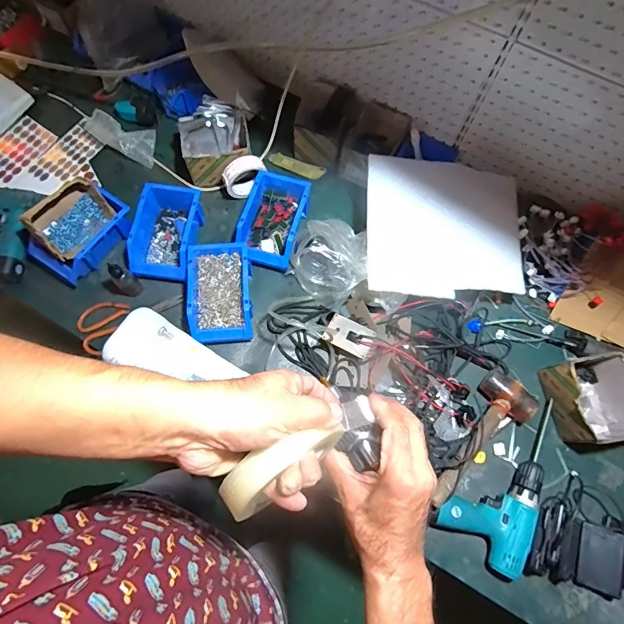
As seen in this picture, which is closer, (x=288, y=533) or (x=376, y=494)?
(x=376, y=494)

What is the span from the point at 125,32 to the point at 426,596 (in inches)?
49.54

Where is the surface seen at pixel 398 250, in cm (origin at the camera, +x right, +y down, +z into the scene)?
(16.2, -11.6, 74.6)

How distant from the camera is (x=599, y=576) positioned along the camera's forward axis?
648mm

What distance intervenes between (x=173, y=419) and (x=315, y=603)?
128.9 cm

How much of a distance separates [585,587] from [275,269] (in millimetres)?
771

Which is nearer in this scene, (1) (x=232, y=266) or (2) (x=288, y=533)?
(1) (x=232, y=266)

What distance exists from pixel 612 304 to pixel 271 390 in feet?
2.553

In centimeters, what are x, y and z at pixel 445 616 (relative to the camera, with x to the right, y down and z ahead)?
(45.0, 103.0, 134.2)

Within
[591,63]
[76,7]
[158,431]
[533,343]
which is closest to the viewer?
[158,431]

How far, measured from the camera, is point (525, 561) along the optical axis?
636 mm

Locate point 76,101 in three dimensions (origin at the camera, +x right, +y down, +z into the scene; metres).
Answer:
(-0.576, -0.516, 0.972)

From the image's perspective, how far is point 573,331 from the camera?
80.1 cm

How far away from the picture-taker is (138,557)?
0.303 meters

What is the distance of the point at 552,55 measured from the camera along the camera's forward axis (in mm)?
623

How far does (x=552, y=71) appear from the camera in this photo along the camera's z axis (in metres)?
0.643

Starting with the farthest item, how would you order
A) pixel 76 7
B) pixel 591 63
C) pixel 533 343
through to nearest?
pixel 76 7, pixel 533 343, pixel 591 63

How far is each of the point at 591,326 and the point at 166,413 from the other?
2.754 feet

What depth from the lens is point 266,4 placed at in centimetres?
80.8

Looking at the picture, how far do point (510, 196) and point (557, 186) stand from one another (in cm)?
10.1

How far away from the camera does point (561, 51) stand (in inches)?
24.05

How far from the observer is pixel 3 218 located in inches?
32.86

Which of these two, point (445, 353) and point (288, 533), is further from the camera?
point (288, 533)
